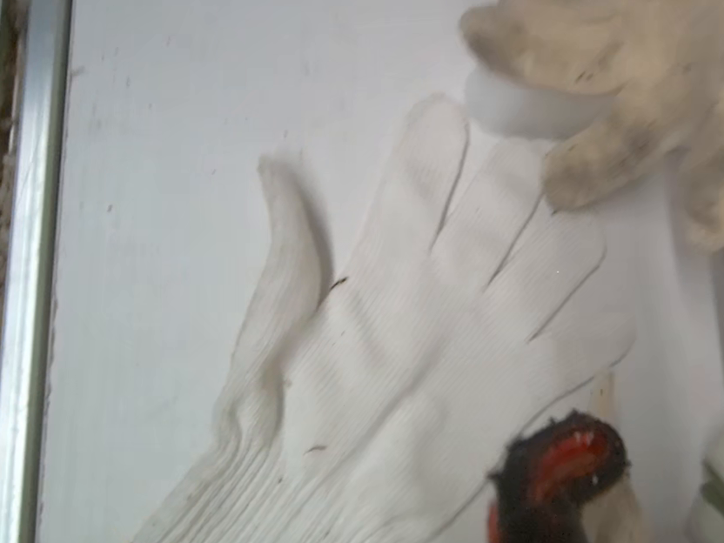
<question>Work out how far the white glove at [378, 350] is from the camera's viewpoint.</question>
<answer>23.9 centimeters.</answer>
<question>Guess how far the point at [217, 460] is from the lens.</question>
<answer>23.1 centimeters.</answer>
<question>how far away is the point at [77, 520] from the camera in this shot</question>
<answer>23.2 centimeters.</answer>
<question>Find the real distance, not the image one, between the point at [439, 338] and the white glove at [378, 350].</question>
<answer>2.5 centimeters.</answer>
